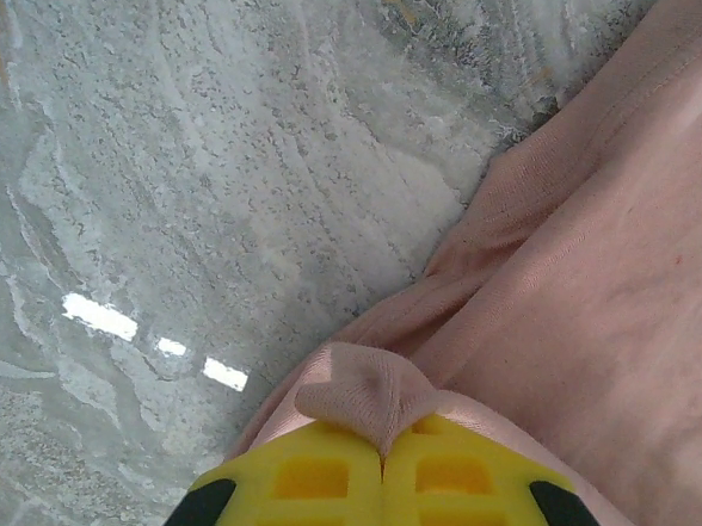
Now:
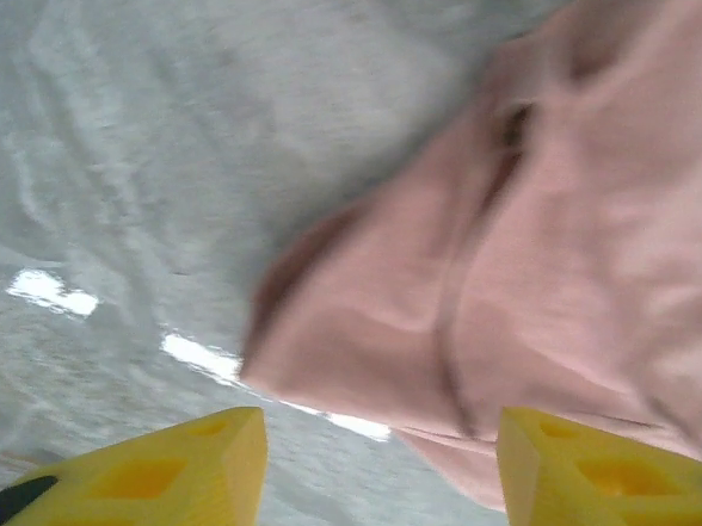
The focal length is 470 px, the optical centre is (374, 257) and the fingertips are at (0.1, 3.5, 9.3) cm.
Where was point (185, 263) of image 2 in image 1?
[171, 370]
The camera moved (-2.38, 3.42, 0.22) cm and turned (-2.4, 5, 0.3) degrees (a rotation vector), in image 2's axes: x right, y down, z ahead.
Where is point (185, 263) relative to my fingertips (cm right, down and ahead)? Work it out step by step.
In image 1: (171, 370)
Lens distortion: small
With the camera's turn undone = (171, 370) rotated by (2.4, -5, -0.3) degrees = (123, 355)
Disparity in y = 355 - 263 = 92 px
Pixels from centre = 355 - 257 = 98 px
Depth = (focal length * move down - pixels from centre * move ahead) / disparity = (470 * 3.42 - 98 * 0.22) / 92 = (1607.4 - 21.56) / 92 = 1585.84 / 92 = 17.2 cm
Right of the camera = (x - centre x) * depth / focal length = (185 - 374) * 17.2 / 470 = -6.9 cm
Down from the camera = (y - centre y) * depth / focal length = (263 - 257) * 17.2 / 470 = 0.2 cm
From the fingertips = (right, down, depth) - fingertips = (-6.9, 0.2, 17.2) - (0.1, 3.5, 9.3) = (-7.0, -3.3, 7.9) cm
If I closed now, would that point be between the fingertips? no
